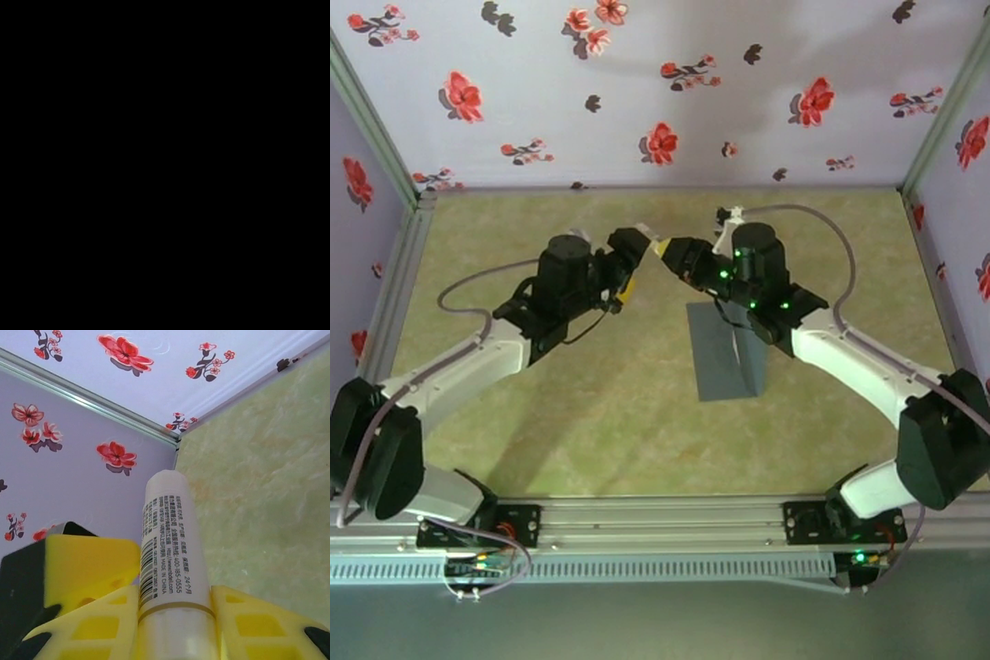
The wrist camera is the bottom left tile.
Measured from the camera, the farther of the white stick at <169, 537> and the surface at <55, 461> is the surface at <55, 461>.
The photo places the surface at <110, 390> at a depth of 0.70 m.
The vector from the surface at <55, 461> to the surface at <163, 599> has a length of 0.68 m.
In the real scene, the surface at <277, 537> and the white stick at <169, 537> are separated by 0.32 m, point to point.
The photo places the surface at <12, 407> at a depth of 0.66 m.
As for the surface at <163, 599> and the surface at <316, 590>, the farther away is the surface at <316, 590>.
The distance from the camera to the surface at <245, 576> comes out to 0.40 m.
The Euclidean distance from the surface at <245, 576> to the surface at <316, 590> measures 0.11 m.
